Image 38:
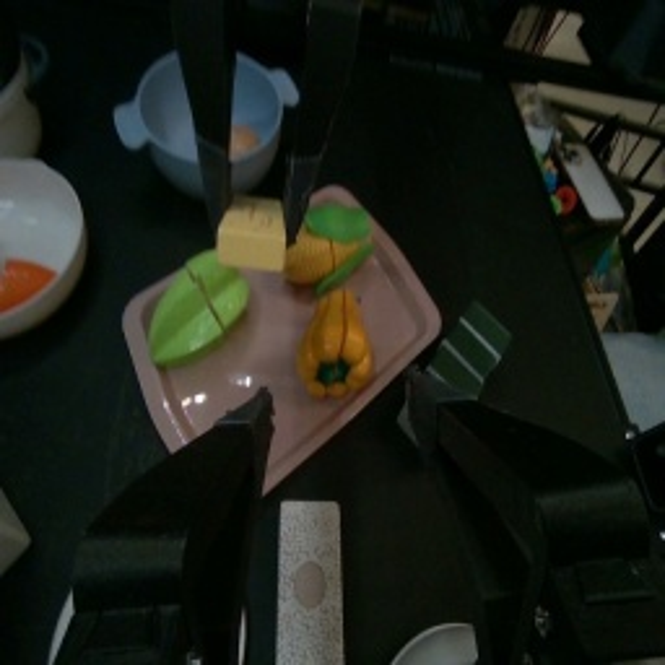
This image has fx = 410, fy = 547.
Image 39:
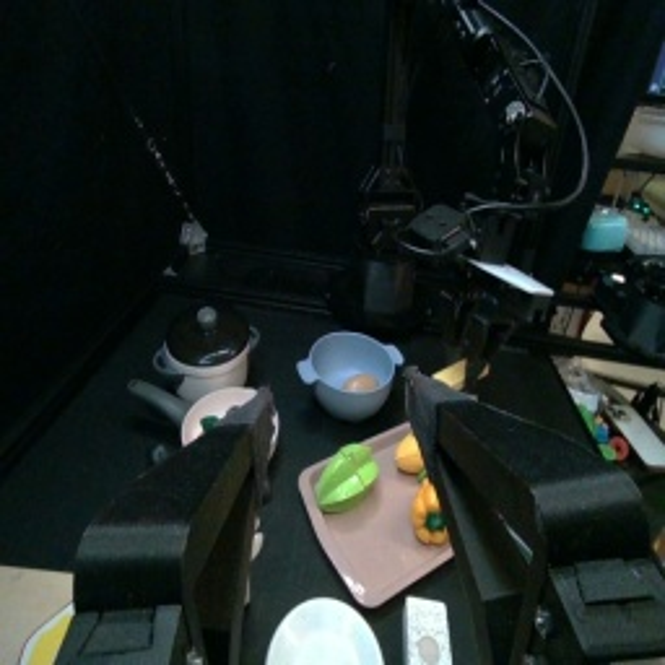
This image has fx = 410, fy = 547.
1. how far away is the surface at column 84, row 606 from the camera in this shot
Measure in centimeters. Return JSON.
{"estimate_cm": 6.9}
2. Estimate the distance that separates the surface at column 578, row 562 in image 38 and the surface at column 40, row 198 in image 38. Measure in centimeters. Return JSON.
{"estimate_cm": 48.0}
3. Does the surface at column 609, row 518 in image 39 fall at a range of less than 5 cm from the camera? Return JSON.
{"estimate": false}
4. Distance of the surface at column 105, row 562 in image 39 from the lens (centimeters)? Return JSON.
{"estimate_cm": 6.9}
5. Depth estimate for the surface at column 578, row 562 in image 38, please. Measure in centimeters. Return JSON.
{"estimate_cm": 7.1}
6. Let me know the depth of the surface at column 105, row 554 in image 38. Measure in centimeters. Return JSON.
{"estimate_cm": 7.0}
